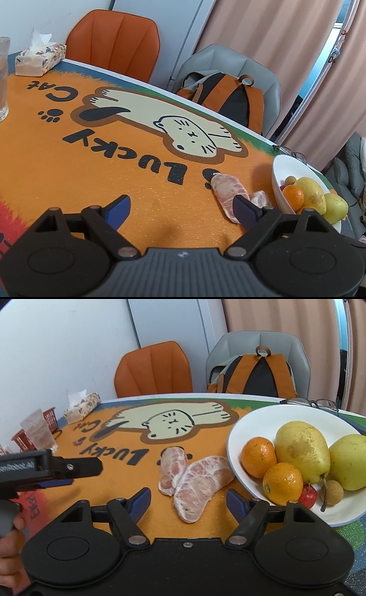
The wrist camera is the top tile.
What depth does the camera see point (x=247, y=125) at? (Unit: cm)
Its depth is about 66.8 centimetres.
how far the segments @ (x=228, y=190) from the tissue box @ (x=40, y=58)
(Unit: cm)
Approximately 45.6 centimetres.
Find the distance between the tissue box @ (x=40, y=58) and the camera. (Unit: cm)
Approximately 28.4 centimetres.
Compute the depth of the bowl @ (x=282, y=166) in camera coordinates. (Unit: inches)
Its depth is about 13.1 inches.
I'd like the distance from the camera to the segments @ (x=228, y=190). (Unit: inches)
Around 9.6 inches.
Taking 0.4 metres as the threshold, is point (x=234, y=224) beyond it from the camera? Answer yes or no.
no
